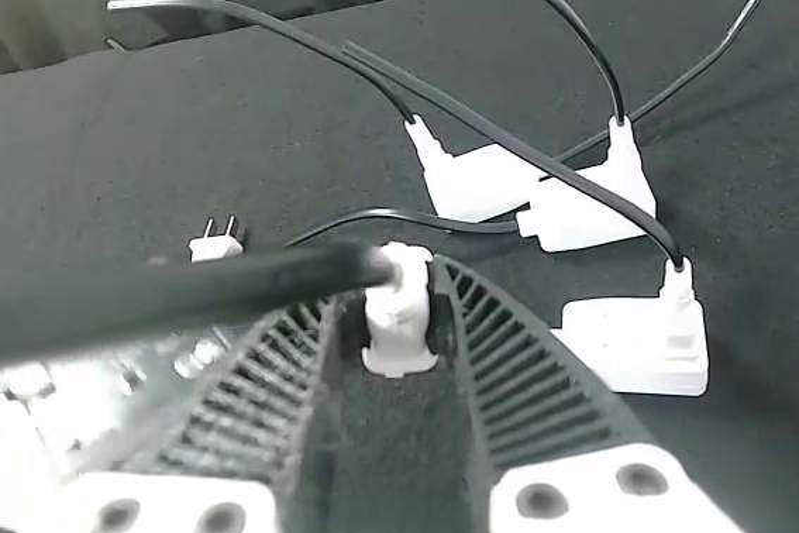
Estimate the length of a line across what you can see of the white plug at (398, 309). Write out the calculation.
Real size ≈ 1.2 cm
Opposite edges: (365, 309), (429, 309)
Size in pixels = 429 - 365 = 64 px
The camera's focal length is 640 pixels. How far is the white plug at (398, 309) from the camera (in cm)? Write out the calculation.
Distance from the camera = focal length · real size / size in pixels = 640 · 1.2 / 64 = 12.0 cm
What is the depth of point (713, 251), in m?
0.26
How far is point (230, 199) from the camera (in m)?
0.35
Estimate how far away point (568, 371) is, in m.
0.10
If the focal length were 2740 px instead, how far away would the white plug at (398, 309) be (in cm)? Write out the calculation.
Distance from the camera = focal length · real size / size in pixels = 2740 · 1.2 / 64 = 51.4 cm
